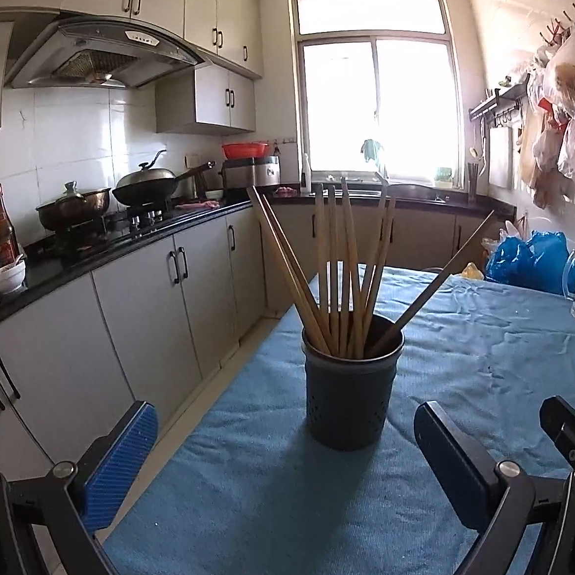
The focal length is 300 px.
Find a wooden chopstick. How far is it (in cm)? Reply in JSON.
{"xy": [406, 316], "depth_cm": 21.9}
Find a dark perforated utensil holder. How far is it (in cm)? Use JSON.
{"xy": [348, 394], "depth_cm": 21.4}
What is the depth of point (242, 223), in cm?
151.2
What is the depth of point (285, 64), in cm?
162.9
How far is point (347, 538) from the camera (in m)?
0.17
